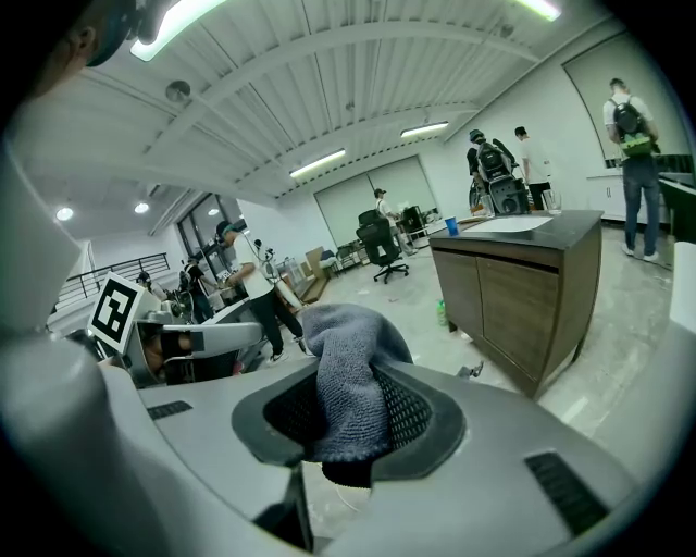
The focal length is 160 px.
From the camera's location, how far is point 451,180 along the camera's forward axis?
4.176 meters

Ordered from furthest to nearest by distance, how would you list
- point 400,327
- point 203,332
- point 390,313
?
point 390,313 > point 400,327 > point 203,332

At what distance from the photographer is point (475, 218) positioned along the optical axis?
82.3cm

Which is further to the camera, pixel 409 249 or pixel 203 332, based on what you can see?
pixel 409 249

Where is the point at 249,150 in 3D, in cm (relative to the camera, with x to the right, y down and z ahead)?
(-162.7, -209.1, 204.9)

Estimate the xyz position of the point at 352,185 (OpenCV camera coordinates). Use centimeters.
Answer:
(10.7, -281.0, 458.9)

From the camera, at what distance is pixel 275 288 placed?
176.7 cm

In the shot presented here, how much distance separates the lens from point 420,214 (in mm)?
4249

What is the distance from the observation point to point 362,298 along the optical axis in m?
2.461

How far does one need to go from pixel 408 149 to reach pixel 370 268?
12.734 ft

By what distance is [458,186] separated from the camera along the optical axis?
164.79 inches

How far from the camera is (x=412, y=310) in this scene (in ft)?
5.383

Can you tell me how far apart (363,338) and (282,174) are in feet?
14.134

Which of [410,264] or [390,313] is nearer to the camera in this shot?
[390,313]

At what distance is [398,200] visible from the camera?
15.242 ft

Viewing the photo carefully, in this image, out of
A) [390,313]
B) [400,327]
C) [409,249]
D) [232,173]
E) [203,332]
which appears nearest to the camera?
[203,332]

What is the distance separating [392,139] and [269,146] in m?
3.135

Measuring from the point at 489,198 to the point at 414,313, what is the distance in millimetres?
1182

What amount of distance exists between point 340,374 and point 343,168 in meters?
5.404

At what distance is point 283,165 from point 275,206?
1.973 meters

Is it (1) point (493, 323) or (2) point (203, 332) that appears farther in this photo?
(1) point (493, 323)

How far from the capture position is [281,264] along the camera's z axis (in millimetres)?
4714

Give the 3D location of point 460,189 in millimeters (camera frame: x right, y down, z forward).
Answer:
(3449, -2761, 4196)
